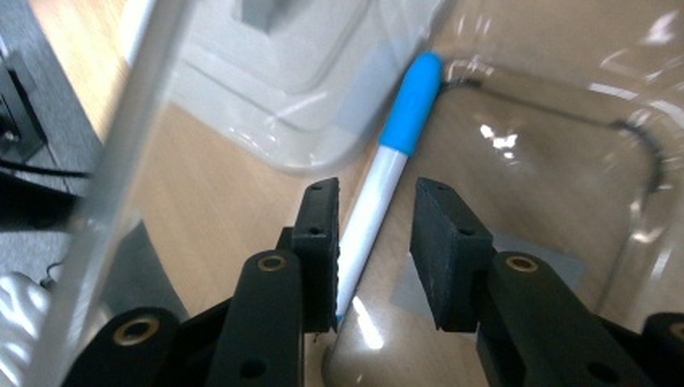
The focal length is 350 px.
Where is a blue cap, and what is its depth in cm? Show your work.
Location: (418, 91)
Edge pixels: (395, 149), (434, 53)
Apparent size = √((434 - 395)² + (149 - 53)²) = 104 px
Physical size ≈ 4.7 cm
Distance = focal length × physical size / apparent size = 350 × 4.7 / 104 = 15.8 cm
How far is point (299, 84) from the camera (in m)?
0.186
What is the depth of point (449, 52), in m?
0.171
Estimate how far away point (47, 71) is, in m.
1.134
